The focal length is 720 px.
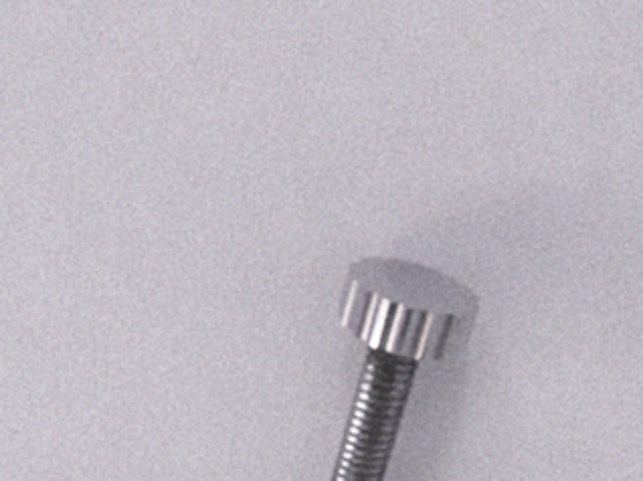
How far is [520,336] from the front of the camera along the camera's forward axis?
0.114 metres

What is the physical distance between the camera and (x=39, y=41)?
10.3cm

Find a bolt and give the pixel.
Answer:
(403, 326)

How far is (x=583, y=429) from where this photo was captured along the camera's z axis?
11.8 cm

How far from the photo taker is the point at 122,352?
0.385 feet
